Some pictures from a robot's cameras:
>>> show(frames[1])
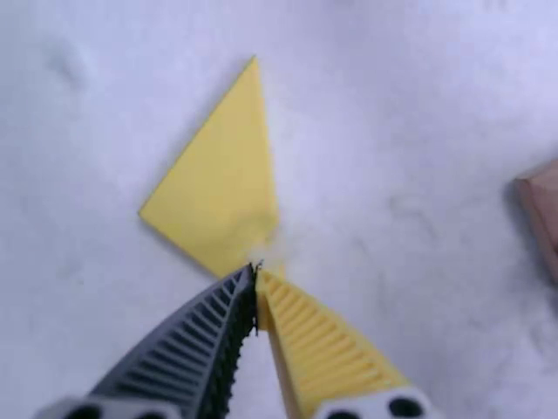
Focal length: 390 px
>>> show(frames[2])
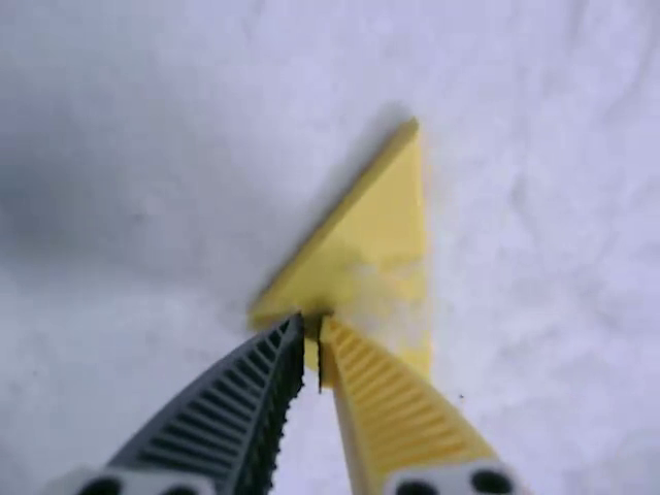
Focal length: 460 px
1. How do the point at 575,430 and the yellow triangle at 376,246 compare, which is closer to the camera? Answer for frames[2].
the yellow triangle at 376,246
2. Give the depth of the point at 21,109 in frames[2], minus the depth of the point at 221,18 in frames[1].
-4.6 centimeters
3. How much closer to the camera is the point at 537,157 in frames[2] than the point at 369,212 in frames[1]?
4.8 centimeters
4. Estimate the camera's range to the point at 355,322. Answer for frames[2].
11.8 centimeters
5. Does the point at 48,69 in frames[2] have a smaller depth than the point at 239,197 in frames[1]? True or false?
true
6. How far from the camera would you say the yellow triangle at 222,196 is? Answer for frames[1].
14.0 centimeters
